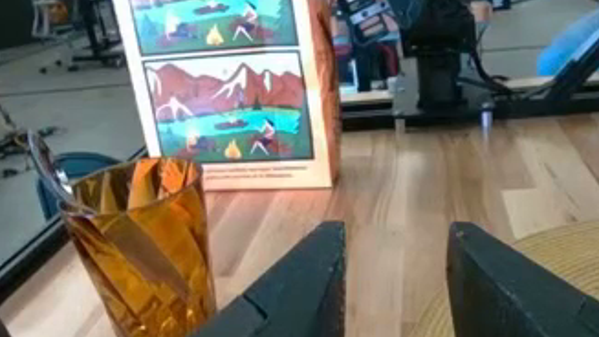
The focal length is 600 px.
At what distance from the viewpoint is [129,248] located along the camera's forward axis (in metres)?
0.36

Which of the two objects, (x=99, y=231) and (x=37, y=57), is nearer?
(x=99, y=231)

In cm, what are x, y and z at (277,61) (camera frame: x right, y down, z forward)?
(-2.0, -10.3, 57.2)

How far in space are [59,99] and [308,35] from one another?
4686 mm

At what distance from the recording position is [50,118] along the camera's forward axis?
14.472 ft

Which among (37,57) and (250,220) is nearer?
(250,220)

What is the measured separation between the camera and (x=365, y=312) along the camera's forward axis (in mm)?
409

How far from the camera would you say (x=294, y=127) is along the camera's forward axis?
0.60 m

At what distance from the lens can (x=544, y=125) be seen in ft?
2.24

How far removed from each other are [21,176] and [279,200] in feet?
11.03

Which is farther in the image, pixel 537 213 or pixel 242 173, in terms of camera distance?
pixel 242 173

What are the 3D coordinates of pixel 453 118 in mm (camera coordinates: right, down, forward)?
(192, -63, 722)

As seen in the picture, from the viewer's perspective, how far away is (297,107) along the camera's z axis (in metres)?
0.59

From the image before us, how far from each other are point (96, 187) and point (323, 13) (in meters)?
0.27

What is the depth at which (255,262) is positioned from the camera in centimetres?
49.5

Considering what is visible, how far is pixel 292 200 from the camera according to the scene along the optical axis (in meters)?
0.60

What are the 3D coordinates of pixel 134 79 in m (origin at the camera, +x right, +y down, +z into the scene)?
(-0.167, -0.091, 0.618)

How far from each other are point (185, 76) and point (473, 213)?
0.31 m

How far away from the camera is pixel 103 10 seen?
225.82 inches

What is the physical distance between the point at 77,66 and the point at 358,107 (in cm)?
526.6

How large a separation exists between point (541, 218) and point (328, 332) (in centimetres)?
45.1

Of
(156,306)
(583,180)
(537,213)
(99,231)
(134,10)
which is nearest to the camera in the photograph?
(99,231)

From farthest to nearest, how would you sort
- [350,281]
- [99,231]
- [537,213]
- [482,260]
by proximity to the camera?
[537,213] → [350,281] → [99,231] → [482,260]
